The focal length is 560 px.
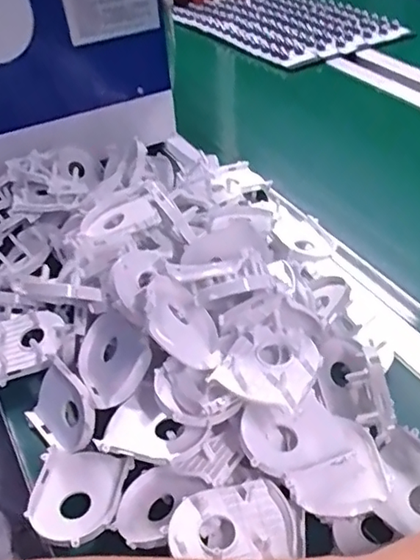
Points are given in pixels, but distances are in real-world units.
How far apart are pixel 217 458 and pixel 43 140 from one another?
51.6 centimetres

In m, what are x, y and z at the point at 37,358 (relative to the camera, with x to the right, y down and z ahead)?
(-0.157, 0.072, 0.516)

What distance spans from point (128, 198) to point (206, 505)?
32.0 cm

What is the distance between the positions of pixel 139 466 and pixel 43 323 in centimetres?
18.8

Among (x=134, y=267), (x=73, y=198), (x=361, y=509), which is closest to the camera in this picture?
(x=361, y=509)

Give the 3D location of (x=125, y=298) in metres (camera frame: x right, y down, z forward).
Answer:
(-0.065, 0.015, 0.441)

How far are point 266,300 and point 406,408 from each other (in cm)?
18.6

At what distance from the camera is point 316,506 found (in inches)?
14.72

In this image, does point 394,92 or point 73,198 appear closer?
point 73,198

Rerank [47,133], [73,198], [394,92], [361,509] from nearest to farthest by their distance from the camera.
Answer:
1. [361,509]
2. [73,198]
3. [47,133]
4. [394,92]

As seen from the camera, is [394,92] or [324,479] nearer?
[324,479]

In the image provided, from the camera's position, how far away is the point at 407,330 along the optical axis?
0.54m

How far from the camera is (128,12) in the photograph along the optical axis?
0.70m

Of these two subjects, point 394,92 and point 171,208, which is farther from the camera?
point 394,92

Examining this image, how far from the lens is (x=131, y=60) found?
0.81 meters

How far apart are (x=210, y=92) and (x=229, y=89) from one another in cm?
4.6

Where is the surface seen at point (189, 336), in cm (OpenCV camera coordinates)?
(-1.5, 4.3, 42.5)

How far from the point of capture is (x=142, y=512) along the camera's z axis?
1.359 feet

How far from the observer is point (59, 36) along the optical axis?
0.70 meters

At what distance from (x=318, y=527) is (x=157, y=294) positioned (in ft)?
0.69

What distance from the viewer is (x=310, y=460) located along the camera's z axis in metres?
0.39

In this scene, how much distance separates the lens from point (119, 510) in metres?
0.41

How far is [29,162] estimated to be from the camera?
2.216 feet
